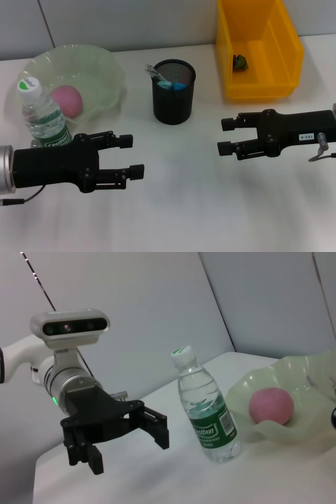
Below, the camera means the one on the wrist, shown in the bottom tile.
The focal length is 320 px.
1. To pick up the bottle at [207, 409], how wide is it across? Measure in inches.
Approximately 2.3 inches.
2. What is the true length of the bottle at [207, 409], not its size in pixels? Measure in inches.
Approximately 7.2 inches.
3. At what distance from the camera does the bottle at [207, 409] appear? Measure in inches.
Approximately 17.5 inches.
